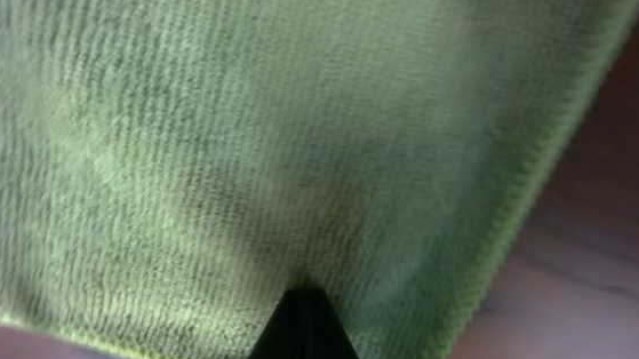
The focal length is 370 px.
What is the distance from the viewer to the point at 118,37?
0.233 feet

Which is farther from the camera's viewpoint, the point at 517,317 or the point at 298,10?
the point at 517,317

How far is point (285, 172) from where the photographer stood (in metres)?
0.082

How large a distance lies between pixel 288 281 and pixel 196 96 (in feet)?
0.159

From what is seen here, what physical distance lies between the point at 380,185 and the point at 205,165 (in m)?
0.039

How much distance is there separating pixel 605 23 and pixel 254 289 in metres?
0.094

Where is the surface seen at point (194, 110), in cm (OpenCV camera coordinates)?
(-2.6, -1.4, 7.7)

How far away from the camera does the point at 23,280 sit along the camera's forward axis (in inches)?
3.39

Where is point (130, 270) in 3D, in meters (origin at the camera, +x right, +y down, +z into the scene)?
(-0.046, 0.022, 0.088)

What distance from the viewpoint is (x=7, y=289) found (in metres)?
0.087

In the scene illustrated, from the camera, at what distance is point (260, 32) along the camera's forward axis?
72mm

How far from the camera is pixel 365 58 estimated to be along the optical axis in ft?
0.246

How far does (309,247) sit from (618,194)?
0.241ft

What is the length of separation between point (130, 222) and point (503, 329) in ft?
0.325

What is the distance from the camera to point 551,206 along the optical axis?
3.51 inches

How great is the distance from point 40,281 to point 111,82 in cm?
5.3

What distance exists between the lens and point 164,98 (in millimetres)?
75

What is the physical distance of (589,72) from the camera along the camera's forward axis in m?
0.078

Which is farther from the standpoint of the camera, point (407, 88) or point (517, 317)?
point (517, 317)

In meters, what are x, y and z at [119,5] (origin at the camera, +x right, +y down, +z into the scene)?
(-0.038, -0.033, 0.069)
